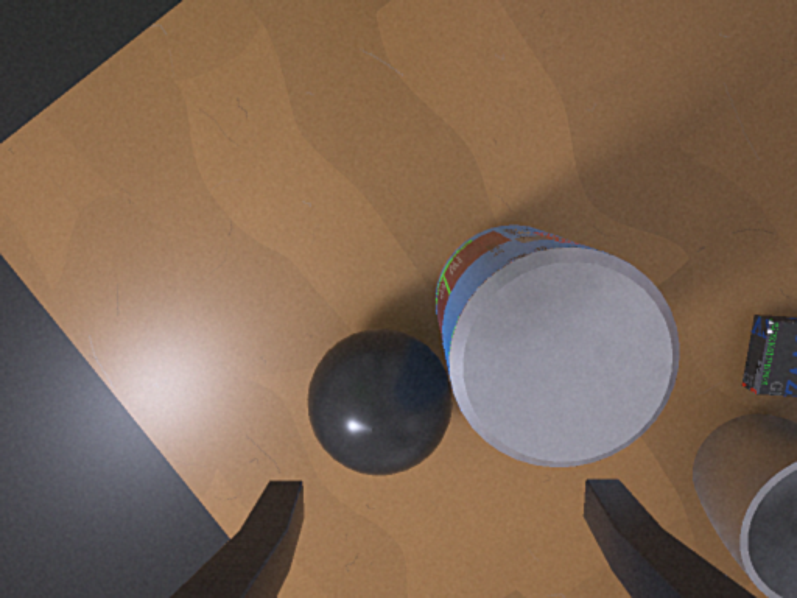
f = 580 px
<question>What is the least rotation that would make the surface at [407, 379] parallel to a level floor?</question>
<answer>44 deg.</answer>
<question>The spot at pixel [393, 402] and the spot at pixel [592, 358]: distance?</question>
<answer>8.6 cm.</answer>
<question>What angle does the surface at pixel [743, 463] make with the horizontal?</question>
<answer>85 deg.</answer>
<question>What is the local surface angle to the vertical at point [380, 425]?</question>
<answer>84 deg.</answer>
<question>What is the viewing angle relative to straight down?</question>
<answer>11 deg.</answer>
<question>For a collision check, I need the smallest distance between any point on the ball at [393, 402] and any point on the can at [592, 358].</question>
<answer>0.6 cm.</answer>
